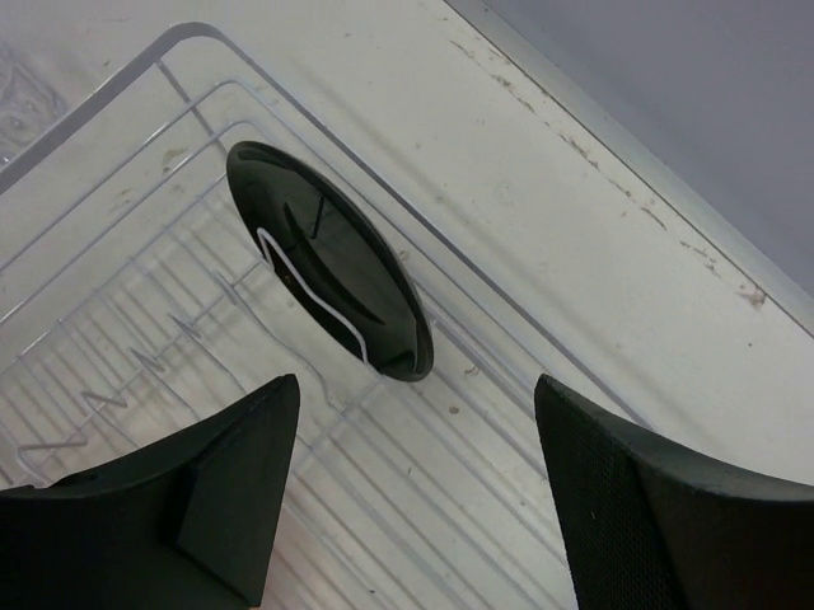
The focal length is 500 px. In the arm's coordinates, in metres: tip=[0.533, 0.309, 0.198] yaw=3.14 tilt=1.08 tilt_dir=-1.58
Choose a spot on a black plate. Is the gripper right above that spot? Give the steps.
Black plate: at (346, 263)
Spot straight below the gripper: (412, 397)
Offset right in the image ≈ -0.030 m
Offset up in the image ≈ 0.058 m
Image right, in the arm's axes = (cos(yaw), sin(yaw)) = (cos(3.14), sin(3.14)) = (-1.000, 0.002)
Image up, in the arm's axes = (-sin(yaw), cos(yaw)) = (-0.002, -1.000)
Move = offset right × image right + offset up × image up = -0.030 × (-1.000, 0.002) + 0.058 × (-0.002, -1.000) = (0.030, -0.058) m
Target = tip + move = (0.533, 0.309) + (0.030, -0.058) = (0.563, 0.251) m
Distance to move = √(0.030² + (-0.058)²) = 0.065 m
Lined up (within 0.02 m)? 0.065 ≥ 0.02, so no
